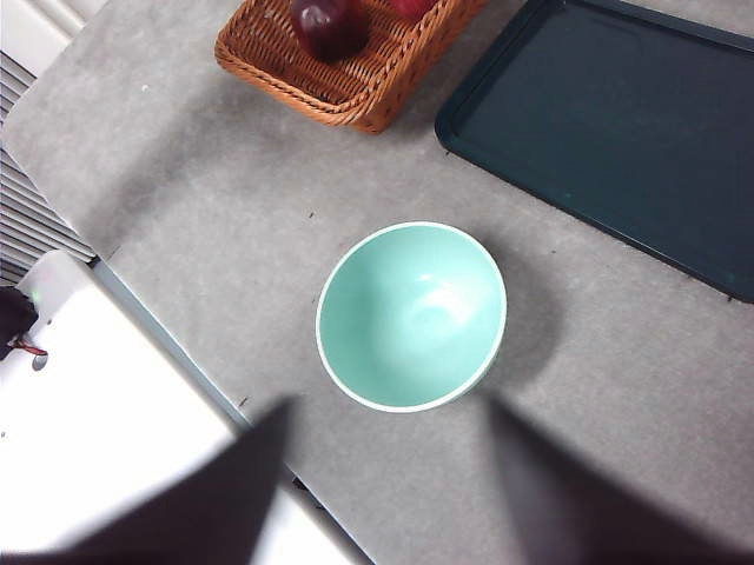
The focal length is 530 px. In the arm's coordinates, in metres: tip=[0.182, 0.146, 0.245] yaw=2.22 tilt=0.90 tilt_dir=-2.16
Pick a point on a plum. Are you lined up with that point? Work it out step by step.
Plum: pixel (331, 26)
Where the gripper would land if lowered vertically: (532, 491)
Gap right in the picture ≈ -0.111 m
Gap up in the picture ≈ 0.358 m
Picture right, in the arm's axes = (cos(yaw), sin(yaw)) = (cos(2.22), sin(2.22)) = (-0.605, 0.797)
Picture up, in the arm's axes = (-sin(yaw), cos(yaw)) = (-0.797, -0.605)
Move = gap right * picture right + gap up * picture up = -0.111 * (-0.605, 0.797) + 0.358 * (-0.797, -0.605) = (-0.218, -0.305) m
Target = tip + move = (0.182, 0.146) + (-0.218, -0.305) = (-0.036, -0.159) m
Distance to move = sqrt((-0.218)^2 + (-0.305)^2) = 0.375 m
Lined up (within 0.02 m)? 0.375 >= 0.02, so no
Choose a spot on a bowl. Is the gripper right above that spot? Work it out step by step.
Bowl: pixel (411, 316)
Where the gripper would land if lowered vertically: (532, 491)
Gap right in the picture ≈ -0.065 m
Gap up in the picture ≈ 0.112 m
Picture right, in the arm's axes = (cos(yaw), sin(yaw)) = (cos(2.22), sin(2.22)) = (-0.605, 0.797)
Picture up, in the arm's axes = (-sin(yaw), cos(yaw)) = (-0.797, -0.605)
Move = gap right * picture right + gap up * picture up = -0.065 * (-0.605, 0.797) + 0.112 * (-0.797, -0.605) = (-0.050, -0.120) m
Target = tip + move = (0.182, 0.146) + (-0.050, -0.120) = (0.132, 0.026) m
Distance to move = sqrt((-0.050)^2 + (-0.120)^2) = 0.130 m
Lined up (within 0.02 m)? 0.130 >= 0.02, so no
